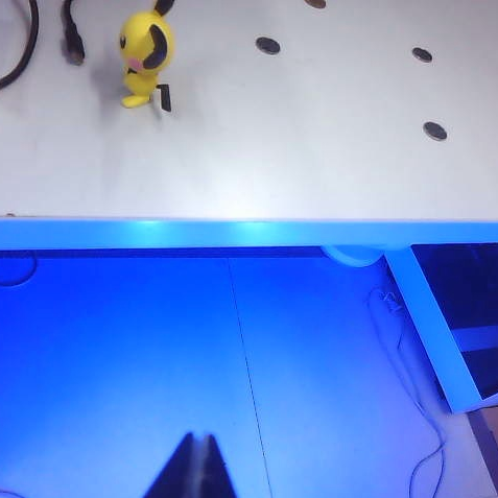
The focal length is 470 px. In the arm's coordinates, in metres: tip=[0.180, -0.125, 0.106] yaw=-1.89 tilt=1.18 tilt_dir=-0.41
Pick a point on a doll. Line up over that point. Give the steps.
Doll: at (145, 47)
Spot straight below the gripper: below the picture
Gap right in the picture ≈ -0.038 m
Gap up in the picture ≈ 0.212 m
Picture right, in the arm's axes = (cos(yaw), sin(yaw)) = (cos(-1.89), sin(-1.89)) = (-0.314, -0.949)
Picture up, in the arm's axes = (-sin(yaw), cos(yaw)) = (0.949, -0.314)
Move = gap right * picture right + gap up * picture up = -0.038 * (-0.314, -0.949) + 0.212 * (0.949, -0.314) = (0.213, -0.031) m
Target = tip + move = (0.180, -0.125) + (0.213, -0.031) = (0.393, -0.156) m
Distance to move = sqrt(0.213^2 + (-0.031)^2) = 0.215 m
Already lined up (within 0.02 m)? 0.215 >= 0.02, so no
